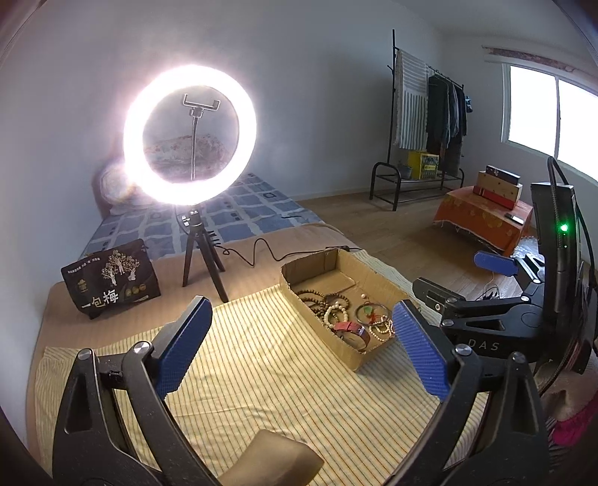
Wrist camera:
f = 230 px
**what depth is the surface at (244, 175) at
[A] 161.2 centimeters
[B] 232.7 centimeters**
A

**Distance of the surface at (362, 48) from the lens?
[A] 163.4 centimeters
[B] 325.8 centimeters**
A

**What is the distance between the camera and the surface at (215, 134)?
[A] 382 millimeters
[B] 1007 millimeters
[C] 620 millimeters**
A

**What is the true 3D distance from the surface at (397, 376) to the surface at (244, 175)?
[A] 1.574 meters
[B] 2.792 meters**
A

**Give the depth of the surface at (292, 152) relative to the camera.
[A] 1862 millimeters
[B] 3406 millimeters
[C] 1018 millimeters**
A

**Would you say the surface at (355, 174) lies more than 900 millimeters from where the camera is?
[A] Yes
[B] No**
A

